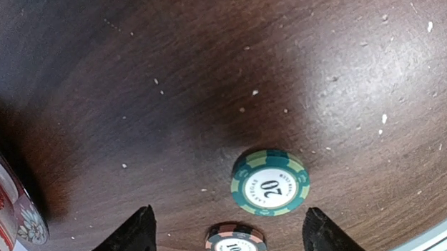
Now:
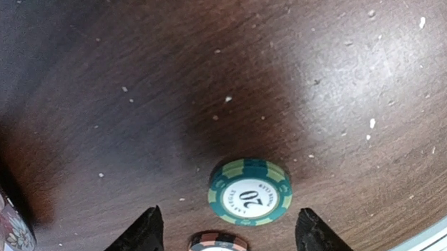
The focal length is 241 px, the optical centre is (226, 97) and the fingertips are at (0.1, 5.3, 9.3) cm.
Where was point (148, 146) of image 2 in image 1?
[175, 137]
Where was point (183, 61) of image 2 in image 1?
[215, 56]
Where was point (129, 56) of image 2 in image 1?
[162, 50]
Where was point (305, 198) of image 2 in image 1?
[321, 190]
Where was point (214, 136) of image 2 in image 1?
[240, 128]
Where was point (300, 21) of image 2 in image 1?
[321, 23]
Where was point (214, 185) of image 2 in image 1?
[237, 175]
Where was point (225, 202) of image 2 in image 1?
[247, 191]
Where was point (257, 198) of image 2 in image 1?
[277, 188]
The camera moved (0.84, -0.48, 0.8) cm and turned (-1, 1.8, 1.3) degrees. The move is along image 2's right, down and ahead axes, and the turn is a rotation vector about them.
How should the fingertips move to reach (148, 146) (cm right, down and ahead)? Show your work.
Same point in image 1: (175, 137)
Lens distortion: too large to triangulate
Estimated depth ≈ 10.9 cm
Right of the camera ≈ -3.7 cm
Down from the camera ≈ 2.4 cm
From the fingertips = (right, down, depth) - fingertips = (-3.7, 2.4, 10.9) - (0.1, 5.3, 9.3) = (-3.8, -2.9, 1.6) cm
Between the fingers? no
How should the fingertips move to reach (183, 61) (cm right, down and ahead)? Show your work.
Same point in image 1: (215, 56)
Lens distortion: small
Without the rotation = (215, 56) rotated by (1, -1.8, -1.3) degrees = (206, 52)
Parallax in x = 206 - 183 = 23 px
Pixels from centre = 206 - 226 = -20 px
Depth = (focal length · move right - pixels from centre · move ahead) / parallax = (241 · 0.84 - (-20) · 0.8) / 23 = (202.44 - (-16)) / 23 = 218.44 / 23 = 9.5 cm
Right of the camera = (x - centre x) · depth / focal length = (183 - 226) · 9.5 / 241 = -1.7 cm
Down from the camera = (y - centre y) · depth / focal length = (61 - 97) · 9.5 / 241 = -1.4 cm
From the fingertips = (right, down, depth) - fingertips = (-1.7, -1.4, 9.5) - (0.1, 5.3, 9.3) = (-1.8, -6.7, 0.2) cm
Between the fingers? no
